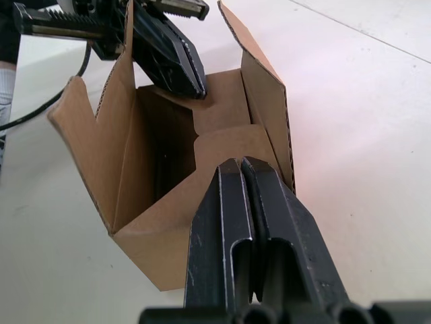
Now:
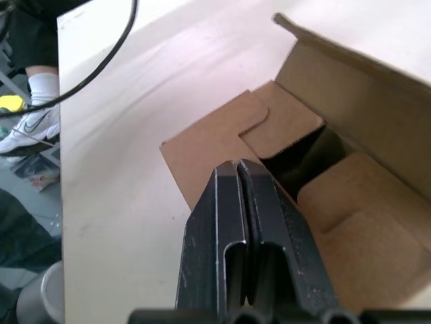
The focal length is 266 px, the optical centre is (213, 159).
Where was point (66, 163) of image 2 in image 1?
[11, 149]
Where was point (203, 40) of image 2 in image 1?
hidden
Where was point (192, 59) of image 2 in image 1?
hidden
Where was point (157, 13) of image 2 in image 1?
hidden
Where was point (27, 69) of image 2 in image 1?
out of view
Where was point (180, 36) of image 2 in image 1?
hidden
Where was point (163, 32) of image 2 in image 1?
hidden
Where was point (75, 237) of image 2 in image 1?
[8, 218]
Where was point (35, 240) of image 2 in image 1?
out of view
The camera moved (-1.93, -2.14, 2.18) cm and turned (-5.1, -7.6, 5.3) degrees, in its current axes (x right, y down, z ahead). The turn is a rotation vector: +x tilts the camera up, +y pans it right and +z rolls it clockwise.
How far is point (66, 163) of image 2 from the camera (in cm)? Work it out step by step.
Same point in image 1: (11, 149)
Lens distortion: small
Without the rotation = (11, 149) rotated by (5.1, 7.6, -5.3) degrees = (60, 143)
Parallax in y = 143 - 163 = -20 px
Pixels from centre = 143 - 159 = -16 px
Depth = (focal length · move down - pixels from centre · move ahead) / parallax = (266 · (-2.14) - (-16) · 2.18) / (-20) = (-569.24 - (-34.88)) / (-20) = -534.36 / (-20) = 26.7 cm
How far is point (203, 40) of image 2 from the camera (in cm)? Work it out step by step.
Same point in image 1: hidden, so can't triangulate
Depth by eye ≈ 29.5 cm
